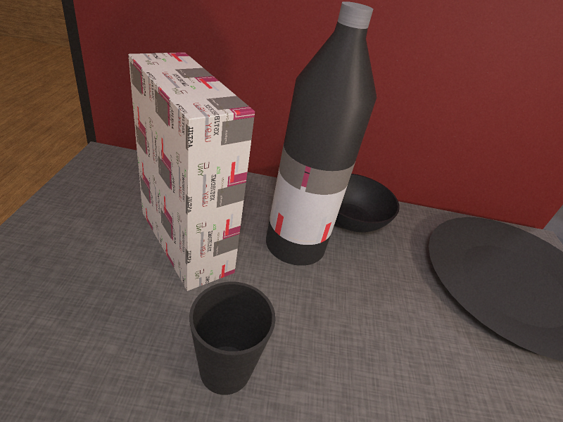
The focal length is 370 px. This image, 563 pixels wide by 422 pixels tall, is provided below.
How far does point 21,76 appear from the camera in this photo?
7.630 ft

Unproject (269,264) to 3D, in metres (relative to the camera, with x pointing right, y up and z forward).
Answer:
(-0.017, -0.071, 0.501)

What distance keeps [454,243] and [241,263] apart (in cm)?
33.9

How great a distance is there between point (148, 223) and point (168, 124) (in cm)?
21.3

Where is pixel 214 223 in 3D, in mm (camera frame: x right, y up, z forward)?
(-72, -13, 400)

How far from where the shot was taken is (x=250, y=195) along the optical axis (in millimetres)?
611

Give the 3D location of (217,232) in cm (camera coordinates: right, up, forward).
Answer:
(-7.1, -2.4, 41.1)

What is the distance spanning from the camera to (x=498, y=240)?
614 mm

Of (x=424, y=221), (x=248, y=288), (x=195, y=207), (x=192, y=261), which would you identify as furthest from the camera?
(x=424, y=221)

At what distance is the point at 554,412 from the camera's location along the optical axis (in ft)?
1.32

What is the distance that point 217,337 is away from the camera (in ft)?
1.25

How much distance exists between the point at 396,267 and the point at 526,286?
0.640 ft

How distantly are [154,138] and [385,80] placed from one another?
370mm

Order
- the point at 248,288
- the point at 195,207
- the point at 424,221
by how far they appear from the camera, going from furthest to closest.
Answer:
the point at 424,221 > the point at 195,207 > the point at 248,288

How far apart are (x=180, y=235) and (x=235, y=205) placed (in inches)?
2.76

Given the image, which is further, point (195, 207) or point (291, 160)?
point (291, 160)

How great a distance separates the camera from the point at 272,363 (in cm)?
39.2

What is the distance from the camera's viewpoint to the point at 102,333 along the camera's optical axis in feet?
1.27

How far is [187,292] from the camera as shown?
444 mm

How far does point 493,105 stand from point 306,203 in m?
0.37

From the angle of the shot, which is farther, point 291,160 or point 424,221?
point 424,221

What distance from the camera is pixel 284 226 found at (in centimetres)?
47.5

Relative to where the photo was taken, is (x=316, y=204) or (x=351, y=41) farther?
(x=316, y=204)
